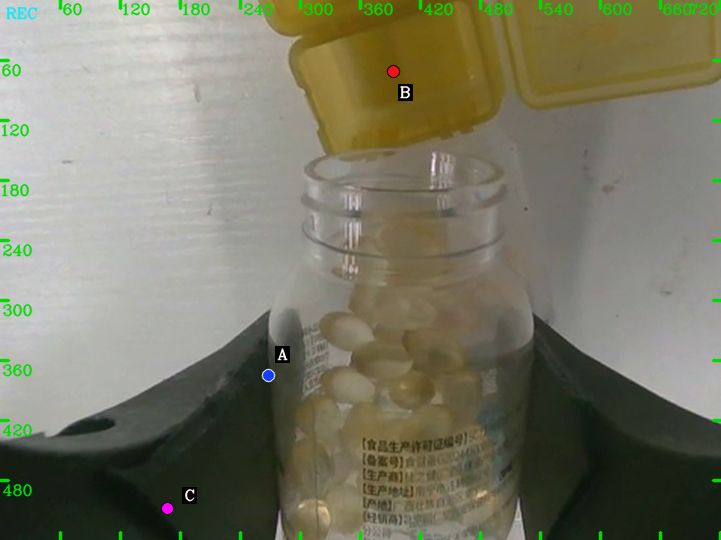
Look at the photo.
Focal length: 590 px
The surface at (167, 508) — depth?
67 mm
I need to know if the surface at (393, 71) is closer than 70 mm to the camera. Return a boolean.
False
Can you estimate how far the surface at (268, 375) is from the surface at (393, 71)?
65 mm
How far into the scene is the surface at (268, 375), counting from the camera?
113 mm
